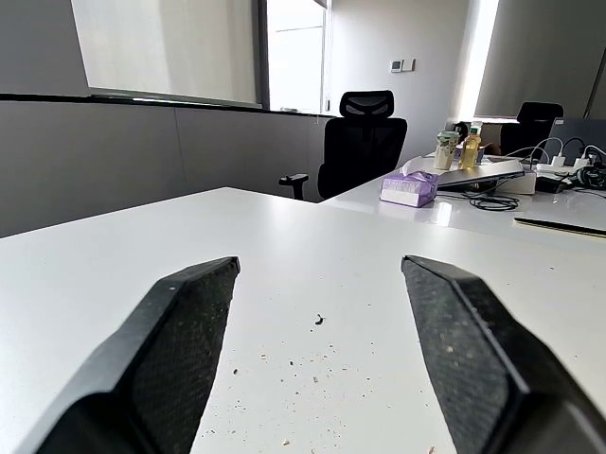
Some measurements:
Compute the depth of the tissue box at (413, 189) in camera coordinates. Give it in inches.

25.1 in

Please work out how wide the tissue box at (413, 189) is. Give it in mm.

71 mm

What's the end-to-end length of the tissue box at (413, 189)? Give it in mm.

129 mm

